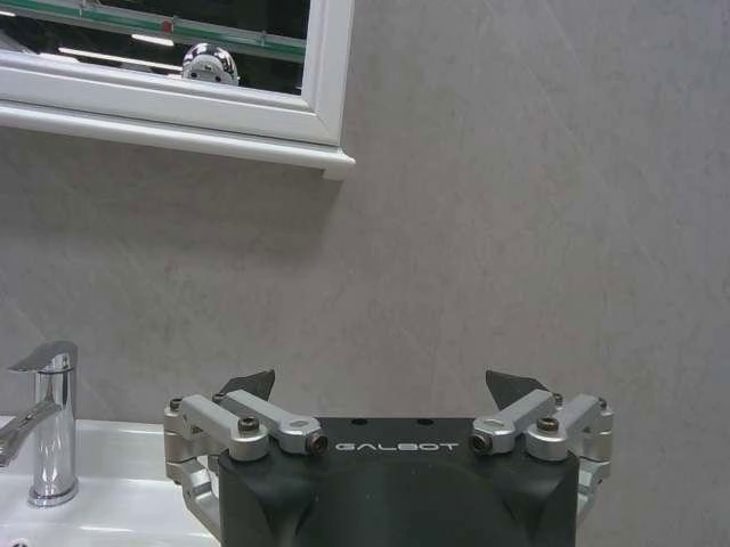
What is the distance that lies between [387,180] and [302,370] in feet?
0.97

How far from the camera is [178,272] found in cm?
59.9

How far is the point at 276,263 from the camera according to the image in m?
0.61

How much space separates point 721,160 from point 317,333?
0.67 m

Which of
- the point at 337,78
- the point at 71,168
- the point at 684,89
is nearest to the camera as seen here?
the point at 337,78

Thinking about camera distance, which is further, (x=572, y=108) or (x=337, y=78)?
(x=572, y=108)

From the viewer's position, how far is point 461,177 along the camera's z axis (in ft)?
2.08

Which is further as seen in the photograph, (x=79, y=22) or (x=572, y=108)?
(x=572, y=108)

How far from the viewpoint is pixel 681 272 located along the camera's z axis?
678mm

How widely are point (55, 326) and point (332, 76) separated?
48.1 centimetres

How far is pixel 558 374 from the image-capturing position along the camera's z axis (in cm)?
67.5

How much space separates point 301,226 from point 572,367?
46.0cm

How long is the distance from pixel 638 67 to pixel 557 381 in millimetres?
481

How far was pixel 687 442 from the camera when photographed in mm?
700

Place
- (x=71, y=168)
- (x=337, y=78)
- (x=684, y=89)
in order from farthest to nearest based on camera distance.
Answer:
(x=684, y=89) → (x=71, y=168) → (x=337, y=78)

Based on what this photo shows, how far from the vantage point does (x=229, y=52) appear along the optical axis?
0.53 metres

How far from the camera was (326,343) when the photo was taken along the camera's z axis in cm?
63.6

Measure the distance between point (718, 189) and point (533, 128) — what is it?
31.3 cm

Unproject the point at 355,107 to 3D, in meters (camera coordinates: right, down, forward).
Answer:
(-0.003, -0.231, 0.608)

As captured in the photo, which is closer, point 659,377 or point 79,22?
point 79,22

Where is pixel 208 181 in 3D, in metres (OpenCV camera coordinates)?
(-0.199, -0.126, 0.591)

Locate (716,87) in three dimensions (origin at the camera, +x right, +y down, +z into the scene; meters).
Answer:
(0.541, -0.284, 0.661)

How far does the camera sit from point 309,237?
0.62m
